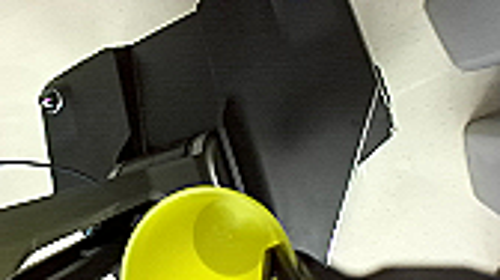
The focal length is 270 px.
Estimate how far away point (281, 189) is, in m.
0.398
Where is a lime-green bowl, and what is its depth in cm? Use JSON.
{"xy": [203, 239], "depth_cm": 17.7}
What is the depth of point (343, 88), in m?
0.388
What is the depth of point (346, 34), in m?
0.394
